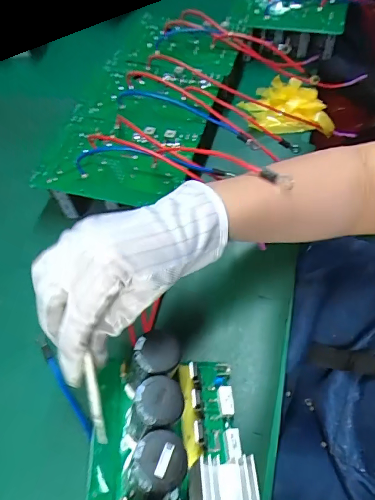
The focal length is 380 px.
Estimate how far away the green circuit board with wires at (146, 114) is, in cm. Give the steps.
Edge pixels: (169, 15), (72, 194)
Real span: about 24.1 cm
Span in the image = sqrt((169 - 72)^2 + (194 - 15)^2) = 204 px
Distance from the camera = focal length * real span / span in the image = 380 * 24.1 / 204 = 44.9 cm
